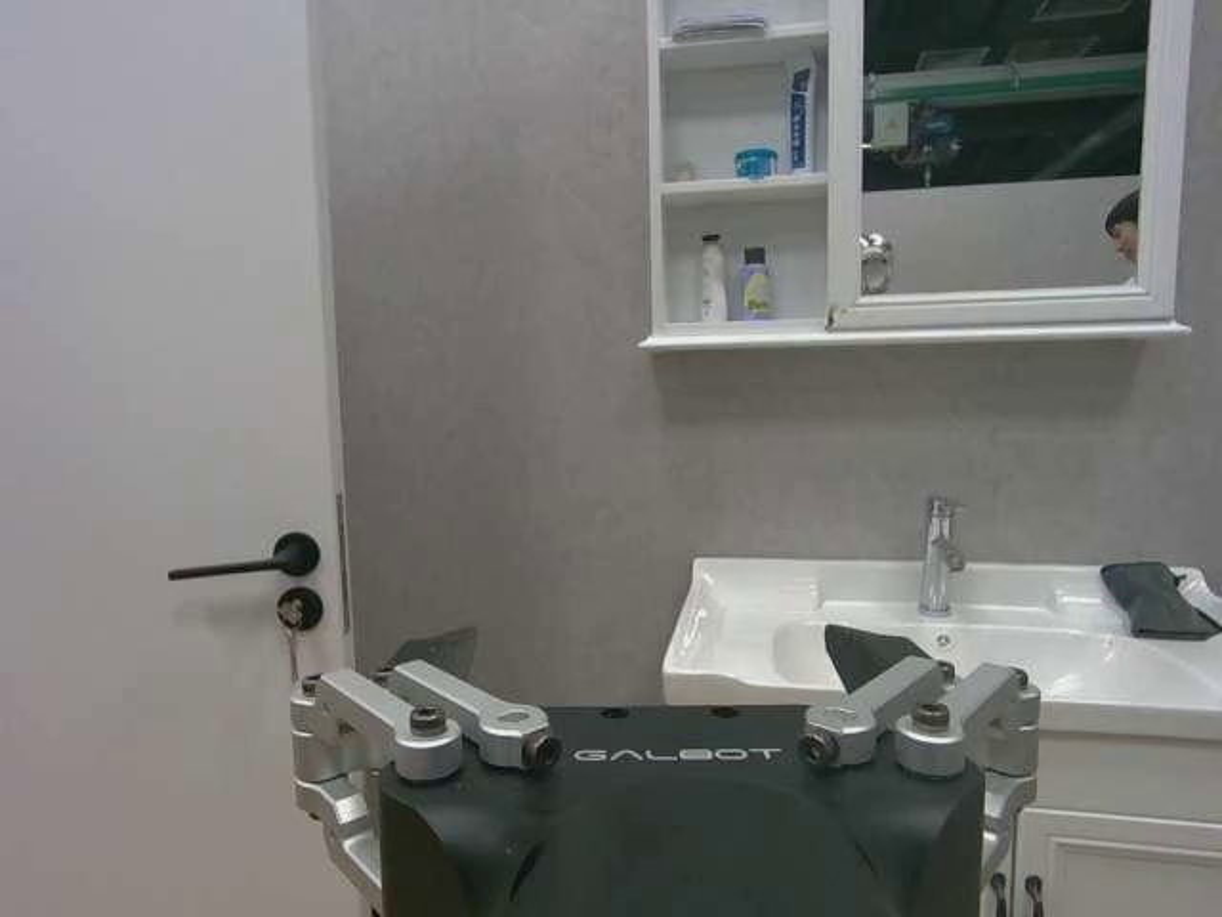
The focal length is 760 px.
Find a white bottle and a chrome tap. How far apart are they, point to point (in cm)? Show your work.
White bottle: at (715, 310), depth ≈ 123.3 cm
Chrome tap: at (944, 558), depth ≈ 117.2 cm
Gap in the image plane ≈ 53.2 cm
Depth gap = 123.3 - 117.2 = 6.1 cm
Total distance = sqrt(gap in the image plane^2 + depth gap^2) = sqrt(53.2^2 + 6.1^2) = 53.5 cm
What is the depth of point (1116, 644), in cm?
106.9
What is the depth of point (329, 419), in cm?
87.3
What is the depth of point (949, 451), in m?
1.228
